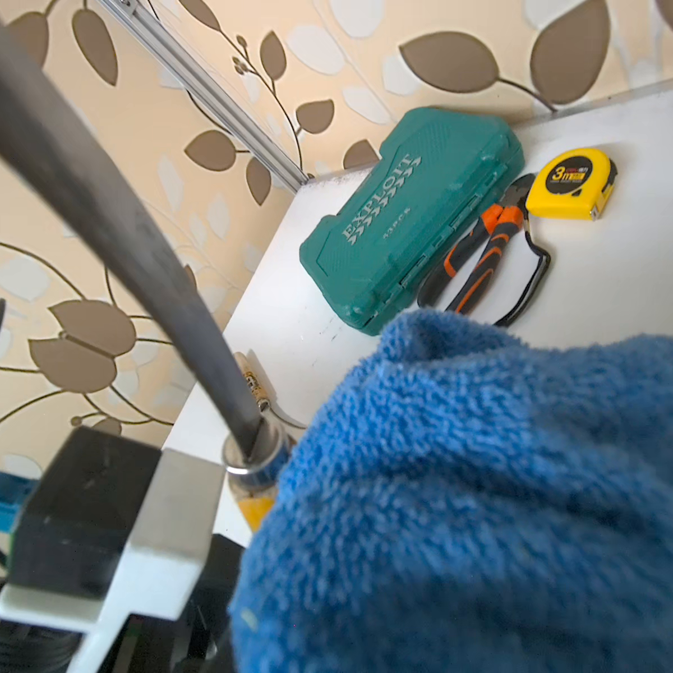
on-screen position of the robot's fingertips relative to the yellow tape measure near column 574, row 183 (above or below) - below
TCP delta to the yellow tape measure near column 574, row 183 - 20 cm to the right, 5 cm up and 26 cm forward
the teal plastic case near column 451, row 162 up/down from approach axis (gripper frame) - 6 cm up
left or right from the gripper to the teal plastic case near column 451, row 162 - right
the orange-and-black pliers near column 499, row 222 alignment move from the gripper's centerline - 16 cm to the right and 1 cm up
